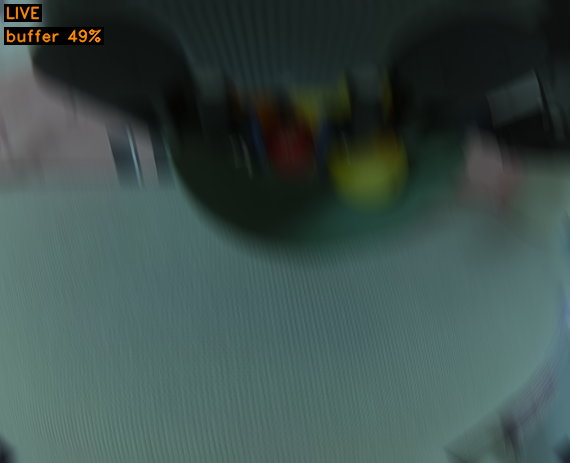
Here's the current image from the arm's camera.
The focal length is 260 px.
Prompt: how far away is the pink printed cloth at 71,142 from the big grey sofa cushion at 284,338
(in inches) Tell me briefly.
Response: Around 8.8 inches, point to point.

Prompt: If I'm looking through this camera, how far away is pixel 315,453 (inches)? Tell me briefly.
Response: Looks like 4.4 inches.

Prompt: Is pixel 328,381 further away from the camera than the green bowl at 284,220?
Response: No

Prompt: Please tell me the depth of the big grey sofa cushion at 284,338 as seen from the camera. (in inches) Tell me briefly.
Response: Roughly 5.8 inches from the viewpoint.

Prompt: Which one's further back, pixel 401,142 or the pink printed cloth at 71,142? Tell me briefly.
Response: The pink printed cloth at 71,142 is farther.

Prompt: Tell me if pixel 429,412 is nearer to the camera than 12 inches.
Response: Yes

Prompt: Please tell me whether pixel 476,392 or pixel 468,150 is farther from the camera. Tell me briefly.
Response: pixel 468,150

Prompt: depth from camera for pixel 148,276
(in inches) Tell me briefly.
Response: Around 5.8 inches.

